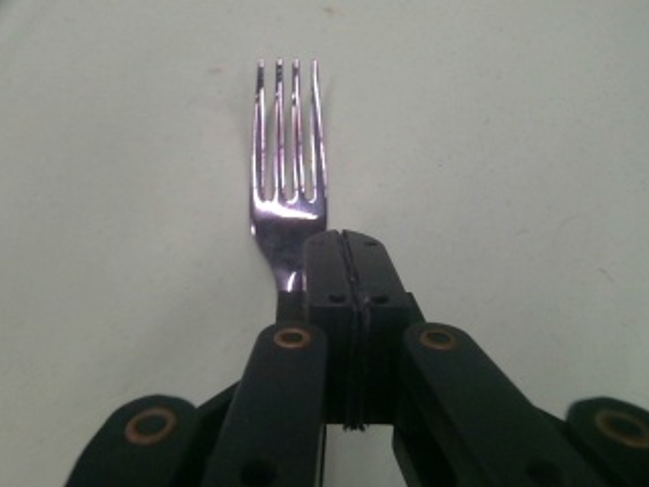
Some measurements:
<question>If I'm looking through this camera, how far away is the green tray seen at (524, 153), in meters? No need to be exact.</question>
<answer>0.16m or so.</answer>
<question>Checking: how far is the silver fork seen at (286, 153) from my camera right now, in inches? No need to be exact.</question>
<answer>Approximately 6in.</answer>
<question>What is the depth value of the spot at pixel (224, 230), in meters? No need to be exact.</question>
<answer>0.14m, roughly.</answer>
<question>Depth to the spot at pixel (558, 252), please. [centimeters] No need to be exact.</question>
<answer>Depth: 15cm.</answer>
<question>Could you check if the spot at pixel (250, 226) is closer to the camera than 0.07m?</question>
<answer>no</answer>
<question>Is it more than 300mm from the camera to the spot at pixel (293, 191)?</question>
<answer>no</answer>
